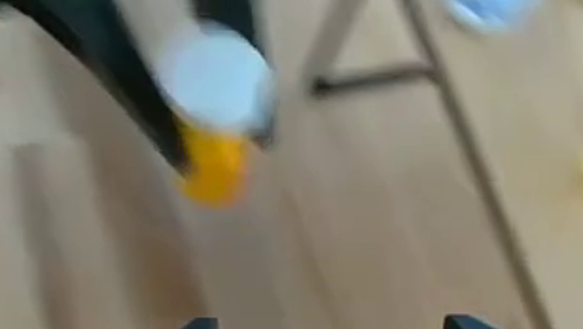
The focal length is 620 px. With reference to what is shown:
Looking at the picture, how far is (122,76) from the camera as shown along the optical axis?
16.2 centimetres

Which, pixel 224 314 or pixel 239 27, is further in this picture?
pixel 224 314

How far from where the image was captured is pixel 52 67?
0.387 meters

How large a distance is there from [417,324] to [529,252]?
0.147 m

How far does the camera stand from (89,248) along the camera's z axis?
13.57 inches

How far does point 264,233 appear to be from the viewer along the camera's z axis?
37.0 centimetres

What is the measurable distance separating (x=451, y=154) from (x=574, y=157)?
165mm

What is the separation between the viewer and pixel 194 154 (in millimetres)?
166

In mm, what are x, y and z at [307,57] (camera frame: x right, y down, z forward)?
(11, -72, 429)

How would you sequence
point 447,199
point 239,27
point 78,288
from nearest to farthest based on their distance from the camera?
point 239,27, point 78,288, point 447,199

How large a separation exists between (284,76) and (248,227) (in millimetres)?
111

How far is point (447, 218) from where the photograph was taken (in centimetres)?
40.1

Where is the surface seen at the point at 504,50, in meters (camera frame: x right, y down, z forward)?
(0.092, -0.049, 0.273)

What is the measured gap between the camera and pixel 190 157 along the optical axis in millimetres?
167

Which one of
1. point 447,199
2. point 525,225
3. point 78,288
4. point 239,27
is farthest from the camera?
point 447,199

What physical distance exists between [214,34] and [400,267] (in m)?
0.258

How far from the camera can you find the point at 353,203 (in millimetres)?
391

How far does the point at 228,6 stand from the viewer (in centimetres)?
17.5

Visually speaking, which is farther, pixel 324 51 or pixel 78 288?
pixel 324 51

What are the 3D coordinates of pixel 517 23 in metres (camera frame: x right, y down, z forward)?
(0.100, -0.062, 0.280)

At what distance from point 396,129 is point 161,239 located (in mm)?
174

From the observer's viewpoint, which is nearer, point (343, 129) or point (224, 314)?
point (224, 314)

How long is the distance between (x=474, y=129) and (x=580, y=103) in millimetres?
55
